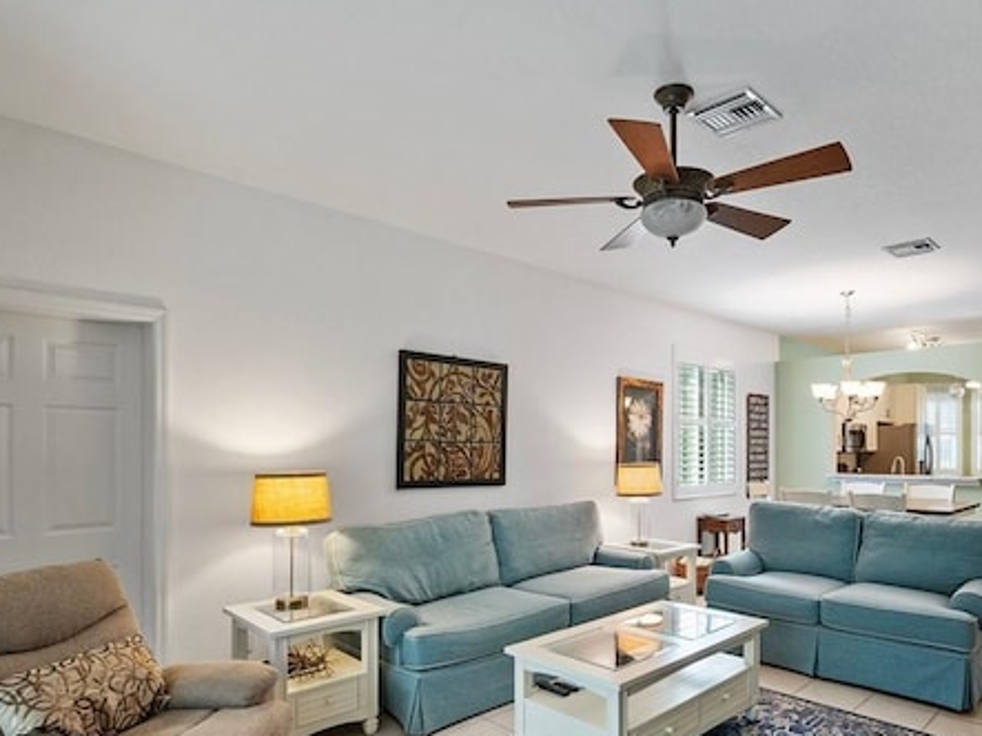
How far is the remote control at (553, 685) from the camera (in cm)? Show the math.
Edges: (533, 676), (577, 692)
Actual span parallel to the image plane: about 22.2 cm
Apparent span = sqrt((577 - 533)^2 + (692 - 676)^2) = 47 px
Focal length: about 640 px
Depth = focal length * actual span / apparent span = 640 * 22.2 / 47 = 302.3 cm
